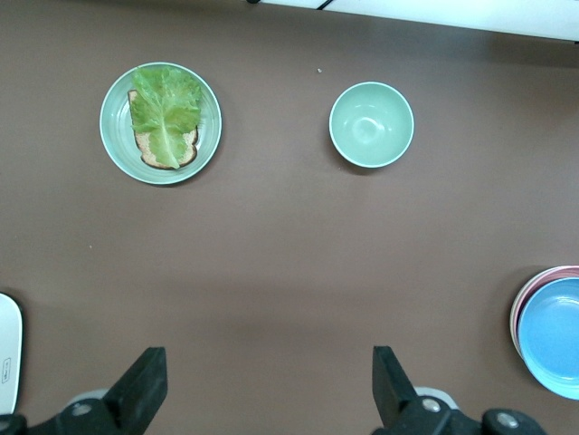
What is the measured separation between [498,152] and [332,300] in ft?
1.266

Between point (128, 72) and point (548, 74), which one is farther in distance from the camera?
point (548, 74)

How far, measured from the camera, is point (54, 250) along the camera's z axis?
598 millimetres

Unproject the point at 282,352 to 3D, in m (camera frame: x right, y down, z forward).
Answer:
(-0.017, 0.227, 0.608)

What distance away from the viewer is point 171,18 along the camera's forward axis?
1.938 feet

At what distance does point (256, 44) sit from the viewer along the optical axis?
594 mm

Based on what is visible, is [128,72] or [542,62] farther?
[542,62]

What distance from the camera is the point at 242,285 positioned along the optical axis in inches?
23.78

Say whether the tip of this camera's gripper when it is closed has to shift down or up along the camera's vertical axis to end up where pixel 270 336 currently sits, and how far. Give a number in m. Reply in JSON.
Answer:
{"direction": "down", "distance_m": 0.137}

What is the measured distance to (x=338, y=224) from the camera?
60.4cm

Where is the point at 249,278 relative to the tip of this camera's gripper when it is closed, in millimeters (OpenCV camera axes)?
(-64, 36, 440)

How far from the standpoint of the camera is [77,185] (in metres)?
0.596

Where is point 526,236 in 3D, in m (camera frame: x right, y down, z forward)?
(0.411, 0.026, 0.611)

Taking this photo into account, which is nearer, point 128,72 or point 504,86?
point 128,72

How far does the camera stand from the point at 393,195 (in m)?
0.605

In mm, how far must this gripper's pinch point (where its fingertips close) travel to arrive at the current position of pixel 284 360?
479

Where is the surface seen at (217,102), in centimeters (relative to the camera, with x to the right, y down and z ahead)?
(-12.3, -19.5, 57.6)

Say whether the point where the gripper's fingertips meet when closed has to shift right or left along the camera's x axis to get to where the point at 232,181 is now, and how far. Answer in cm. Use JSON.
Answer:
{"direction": "left", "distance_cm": 9.1}

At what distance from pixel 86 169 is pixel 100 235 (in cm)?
11.4

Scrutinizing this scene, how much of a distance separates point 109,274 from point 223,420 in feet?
1.064

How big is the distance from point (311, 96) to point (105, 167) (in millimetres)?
373

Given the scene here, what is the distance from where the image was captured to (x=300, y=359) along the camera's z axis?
609 millimetres

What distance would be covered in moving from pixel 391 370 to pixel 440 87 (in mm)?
596

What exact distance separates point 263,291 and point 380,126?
341 mm

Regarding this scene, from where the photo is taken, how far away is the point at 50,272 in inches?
23.58
